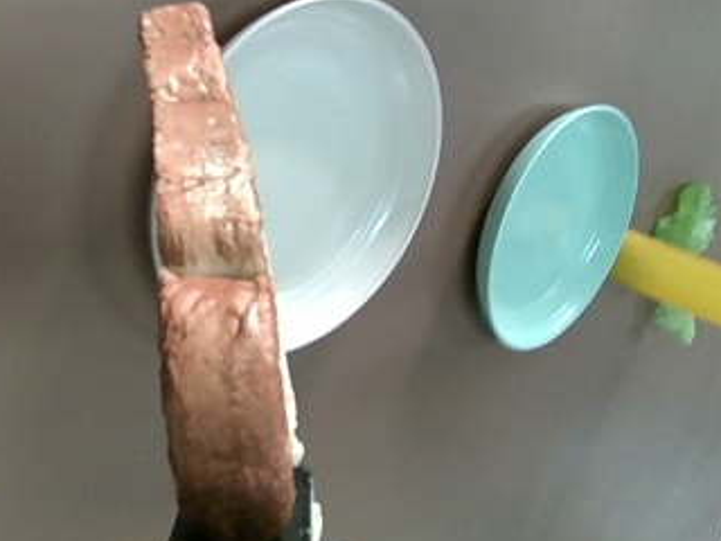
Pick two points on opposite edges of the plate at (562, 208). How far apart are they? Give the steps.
Physical size ≈ 19.7 cm
Edges: (507, 346), (603, 107)
Size in pixels = √((603 − 507)² + (346 − 107)²) = 258 px
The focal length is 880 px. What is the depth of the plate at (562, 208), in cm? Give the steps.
Depth = focal length × physical size / size in pixels = 880 × 19.7 / 258 = 67.2 cm
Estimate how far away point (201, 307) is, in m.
0.136
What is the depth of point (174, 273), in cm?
14.5
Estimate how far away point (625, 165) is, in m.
0.715
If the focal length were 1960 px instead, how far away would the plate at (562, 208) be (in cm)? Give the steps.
Depth = focal length × physical size / size in pixels = 1960 × 19.7 / 258 = 149.7 cm
